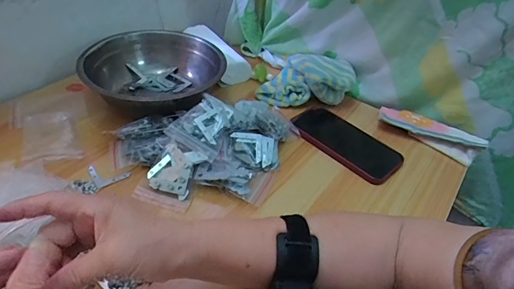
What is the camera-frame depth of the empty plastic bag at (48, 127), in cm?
50.3
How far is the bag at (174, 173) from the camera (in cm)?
43.9
